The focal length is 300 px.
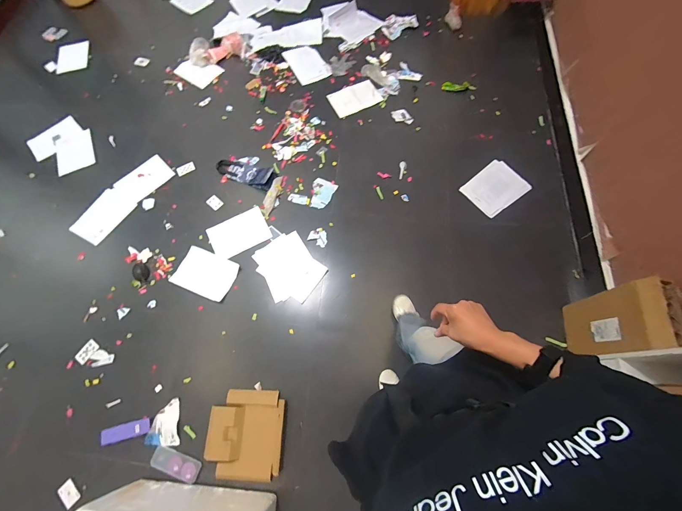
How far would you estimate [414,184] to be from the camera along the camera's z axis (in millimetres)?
1507

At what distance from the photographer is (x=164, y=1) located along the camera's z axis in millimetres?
2055

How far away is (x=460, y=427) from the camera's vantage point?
30.7 centimetres

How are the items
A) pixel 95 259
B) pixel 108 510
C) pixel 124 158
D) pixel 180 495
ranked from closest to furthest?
pixel 108 510
pixel 180 495
pixel 95 259
pixel 124 158

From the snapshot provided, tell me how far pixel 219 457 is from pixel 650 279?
1.525 meters

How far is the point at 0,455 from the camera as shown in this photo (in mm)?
1184

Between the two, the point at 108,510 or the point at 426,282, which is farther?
the point at 426,282

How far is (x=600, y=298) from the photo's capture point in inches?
40.95

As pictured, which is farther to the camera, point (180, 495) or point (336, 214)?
point (336, 214)

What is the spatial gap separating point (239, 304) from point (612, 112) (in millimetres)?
1669

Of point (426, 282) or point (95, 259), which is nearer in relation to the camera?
point (426, 282)

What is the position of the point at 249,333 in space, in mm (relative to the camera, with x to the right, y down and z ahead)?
(-392, 334, 1281)

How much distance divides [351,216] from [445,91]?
0.889 m

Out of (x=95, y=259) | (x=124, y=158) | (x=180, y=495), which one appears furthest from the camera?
(x=124, y=158)

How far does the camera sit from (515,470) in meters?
0.214

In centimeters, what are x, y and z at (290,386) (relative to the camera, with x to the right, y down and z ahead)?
(-20.5, 53.0, 120.5)

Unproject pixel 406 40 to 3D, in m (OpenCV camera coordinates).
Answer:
(0.401, -1.322, 1.869)

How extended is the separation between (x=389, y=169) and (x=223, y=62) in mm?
1250

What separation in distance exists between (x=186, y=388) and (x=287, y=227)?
0.816m

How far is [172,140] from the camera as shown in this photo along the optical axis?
1660mm

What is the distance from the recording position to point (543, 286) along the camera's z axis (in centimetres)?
128.6

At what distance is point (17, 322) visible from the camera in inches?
53.54

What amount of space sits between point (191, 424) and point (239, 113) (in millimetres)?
1559
